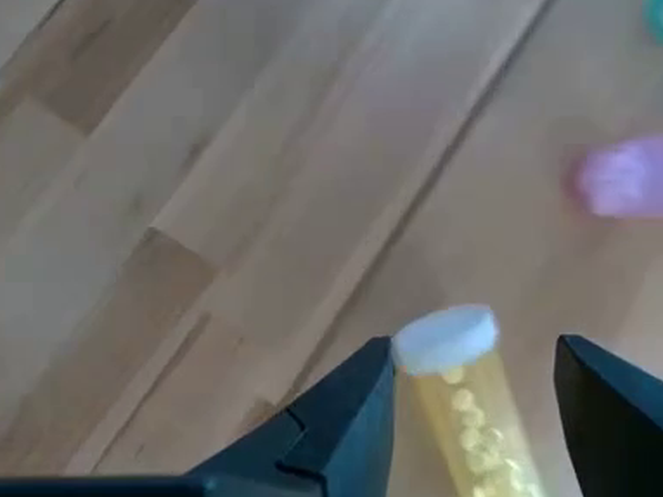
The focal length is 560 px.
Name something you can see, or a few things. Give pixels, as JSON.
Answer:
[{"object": "small medicine bottle", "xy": [468, 416]}]

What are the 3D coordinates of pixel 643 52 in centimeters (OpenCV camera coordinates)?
(9.8, -6.2, 16.3)

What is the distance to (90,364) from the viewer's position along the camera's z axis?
11.45 inches

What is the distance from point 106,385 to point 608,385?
26.7 centimetres

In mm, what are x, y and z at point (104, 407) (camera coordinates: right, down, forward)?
(-108, 78, 293)

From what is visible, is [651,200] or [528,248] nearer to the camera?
[651,200]

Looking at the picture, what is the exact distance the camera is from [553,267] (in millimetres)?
164

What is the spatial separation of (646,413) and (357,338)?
0.318 ft

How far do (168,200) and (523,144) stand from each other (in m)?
0.187

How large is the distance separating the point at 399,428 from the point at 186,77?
0.672 ft

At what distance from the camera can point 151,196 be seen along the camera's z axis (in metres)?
0.289

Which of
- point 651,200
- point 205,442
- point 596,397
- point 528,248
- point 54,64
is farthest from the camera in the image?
point 205,442

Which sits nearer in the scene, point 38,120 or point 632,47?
point 632,47

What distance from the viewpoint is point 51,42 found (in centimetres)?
27.8

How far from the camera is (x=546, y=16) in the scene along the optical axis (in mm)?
161

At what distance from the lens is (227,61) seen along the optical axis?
11.39 inches

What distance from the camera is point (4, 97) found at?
27.7 cm

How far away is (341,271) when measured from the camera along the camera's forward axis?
0.305m
